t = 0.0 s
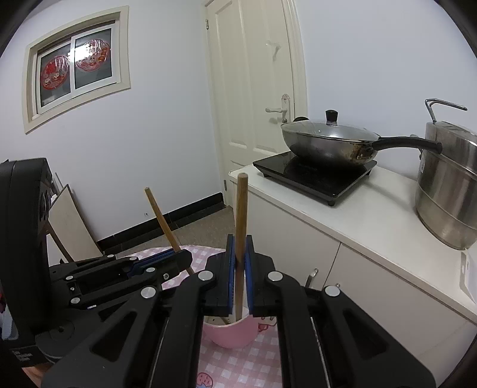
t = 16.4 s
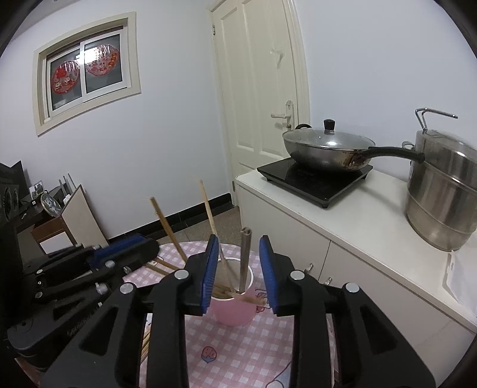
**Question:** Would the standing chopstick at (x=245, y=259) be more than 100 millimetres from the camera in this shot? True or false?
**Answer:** true

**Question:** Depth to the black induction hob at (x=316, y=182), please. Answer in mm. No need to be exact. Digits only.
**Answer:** 484

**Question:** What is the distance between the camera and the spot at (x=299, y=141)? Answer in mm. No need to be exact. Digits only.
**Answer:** 548

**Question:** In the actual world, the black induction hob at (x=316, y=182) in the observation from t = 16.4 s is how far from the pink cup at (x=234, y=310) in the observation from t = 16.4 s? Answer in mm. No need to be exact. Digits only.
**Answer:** 395

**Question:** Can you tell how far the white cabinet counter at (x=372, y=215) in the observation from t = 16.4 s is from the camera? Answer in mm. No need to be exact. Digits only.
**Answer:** 378

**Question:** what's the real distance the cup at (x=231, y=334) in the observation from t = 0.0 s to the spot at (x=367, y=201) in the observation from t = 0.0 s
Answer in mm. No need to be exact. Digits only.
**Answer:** 425

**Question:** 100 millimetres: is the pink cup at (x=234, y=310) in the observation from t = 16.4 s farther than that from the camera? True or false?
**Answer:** true

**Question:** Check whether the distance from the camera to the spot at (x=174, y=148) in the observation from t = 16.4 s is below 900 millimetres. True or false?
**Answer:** false

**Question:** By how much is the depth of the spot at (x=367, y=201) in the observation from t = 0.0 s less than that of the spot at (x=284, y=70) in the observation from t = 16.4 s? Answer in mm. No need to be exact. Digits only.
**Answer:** 440

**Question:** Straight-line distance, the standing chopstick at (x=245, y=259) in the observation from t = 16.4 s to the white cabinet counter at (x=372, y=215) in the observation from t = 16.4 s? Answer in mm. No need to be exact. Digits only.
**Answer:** 410

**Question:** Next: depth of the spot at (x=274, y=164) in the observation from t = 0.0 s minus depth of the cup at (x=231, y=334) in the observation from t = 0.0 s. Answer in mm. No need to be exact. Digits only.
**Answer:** 351

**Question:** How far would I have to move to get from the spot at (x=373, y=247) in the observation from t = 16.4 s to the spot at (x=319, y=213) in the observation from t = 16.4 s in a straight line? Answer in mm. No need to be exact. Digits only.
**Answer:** 165

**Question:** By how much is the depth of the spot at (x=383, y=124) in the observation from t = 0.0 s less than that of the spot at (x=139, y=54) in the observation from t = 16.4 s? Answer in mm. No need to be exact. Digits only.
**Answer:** 532

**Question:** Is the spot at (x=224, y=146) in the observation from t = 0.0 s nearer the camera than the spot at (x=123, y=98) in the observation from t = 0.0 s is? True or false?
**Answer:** false

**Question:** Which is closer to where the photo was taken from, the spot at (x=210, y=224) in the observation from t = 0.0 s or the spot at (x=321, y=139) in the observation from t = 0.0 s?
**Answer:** spot at (x=321, y=139) in the observation from t = 0.0 s

